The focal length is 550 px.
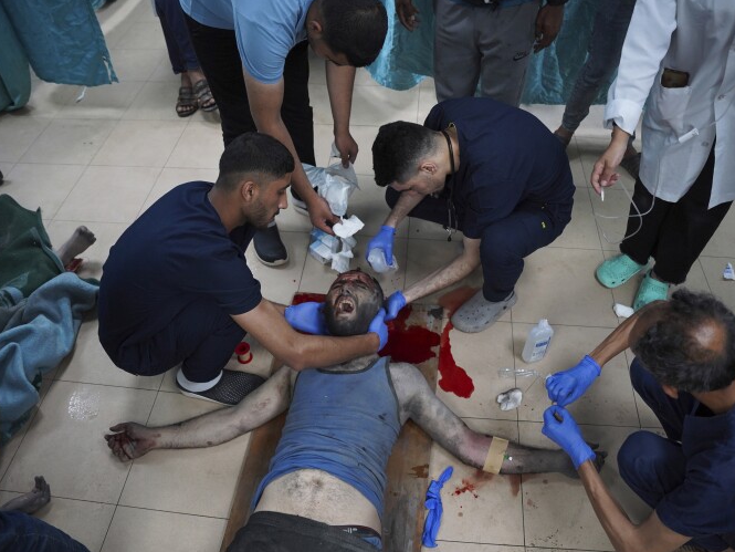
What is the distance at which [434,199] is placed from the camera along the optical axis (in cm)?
250

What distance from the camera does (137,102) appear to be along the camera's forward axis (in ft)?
12.7

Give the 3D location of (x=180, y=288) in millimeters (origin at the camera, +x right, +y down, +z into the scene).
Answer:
(-571, 37, 1699)

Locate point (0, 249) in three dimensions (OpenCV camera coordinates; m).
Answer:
(-1.75, -0.13, 2.66)

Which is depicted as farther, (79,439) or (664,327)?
(79,439)

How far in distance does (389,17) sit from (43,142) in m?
2.33

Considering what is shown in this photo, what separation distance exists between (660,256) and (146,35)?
4.13m

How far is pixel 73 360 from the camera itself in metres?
2.44

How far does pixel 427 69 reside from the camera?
334cm

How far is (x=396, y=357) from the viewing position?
235 centimetres

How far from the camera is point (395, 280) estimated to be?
2680 millimetres

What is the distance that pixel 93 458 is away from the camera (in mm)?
2135

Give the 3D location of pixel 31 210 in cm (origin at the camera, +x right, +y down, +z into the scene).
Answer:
(-181, -35, 301)

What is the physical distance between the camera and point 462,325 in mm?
2429

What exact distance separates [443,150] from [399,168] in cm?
18

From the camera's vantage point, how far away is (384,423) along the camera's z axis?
1.84 m

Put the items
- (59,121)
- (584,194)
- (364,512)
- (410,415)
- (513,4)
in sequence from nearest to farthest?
1. (364,512)
2. (410,415)
3. (513,4)
4. (584,194)
5. (59,121)

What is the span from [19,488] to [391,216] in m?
1.83

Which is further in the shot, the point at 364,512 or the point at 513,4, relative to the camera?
the point at 513,4

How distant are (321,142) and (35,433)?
2179mm

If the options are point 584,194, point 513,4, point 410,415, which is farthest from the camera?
point 584,194

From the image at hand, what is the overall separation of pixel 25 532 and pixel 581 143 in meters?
3.27

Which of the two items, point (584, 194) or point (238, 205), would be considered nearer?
point (238, 205)
